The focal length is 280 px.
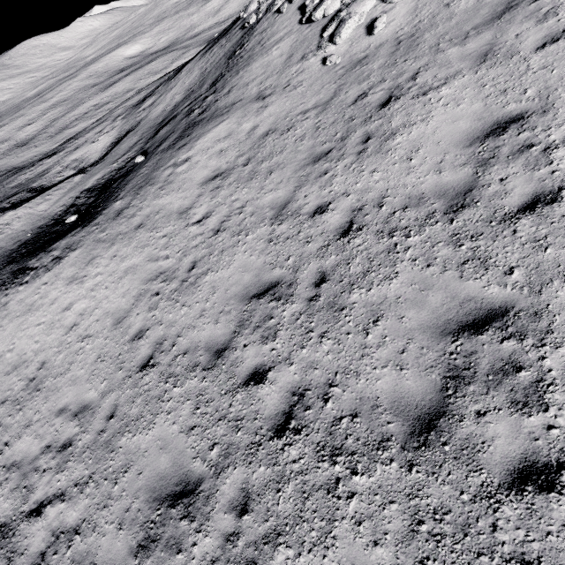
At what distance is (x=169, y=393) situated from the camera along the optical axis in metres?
6.28

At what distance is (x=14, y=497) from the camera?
6707mm

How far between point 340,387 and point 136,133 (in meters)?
23.3

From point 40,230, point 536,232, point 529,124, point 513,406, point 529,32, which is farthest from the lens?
point 40,230

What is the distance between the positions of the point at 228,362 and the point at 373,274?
350 centimetres

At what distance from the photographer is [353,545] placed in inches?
145

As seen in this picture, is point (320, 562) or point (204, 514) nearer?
point (320, 562)

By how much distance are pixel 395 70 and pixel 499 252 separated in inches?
261

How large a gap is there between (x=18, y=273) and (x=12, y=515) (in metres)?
10.6

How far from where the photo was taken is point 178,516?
488cm

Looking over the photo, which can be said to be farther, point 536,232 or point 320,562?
point 536,232

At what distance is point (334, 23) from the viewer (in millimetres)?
10664

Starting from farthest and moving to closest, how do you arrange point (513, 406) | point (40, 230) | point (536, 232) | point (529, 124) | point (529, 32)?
point (40, 230) > point (529, 32) > point (529, 124) > point (536, 232) > point (513, 406)

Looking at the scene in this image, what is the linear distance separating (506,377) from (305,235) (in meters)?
4.55

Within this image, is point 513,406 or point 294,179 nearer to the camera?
point 513,406

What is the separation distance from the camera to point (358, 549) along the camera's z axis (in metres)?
3.63

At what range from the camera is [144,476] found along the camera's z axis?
554cm

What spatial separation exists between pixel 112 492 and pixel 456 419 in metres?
6.50

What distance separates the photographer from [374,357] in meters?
4.72

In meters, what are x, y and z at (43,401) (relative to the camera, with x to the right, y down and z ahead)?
(-6.76, 3.36, 8.00)

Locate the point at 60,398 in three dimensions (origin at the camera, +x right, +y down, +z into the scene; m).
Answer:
(-6.12, 3.20, 7.79)

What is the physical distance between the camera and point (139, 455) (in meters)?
5.82

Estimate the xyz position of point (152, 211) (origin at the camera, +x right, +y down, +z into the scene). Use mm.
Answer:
(-5031, -2746, 10914)
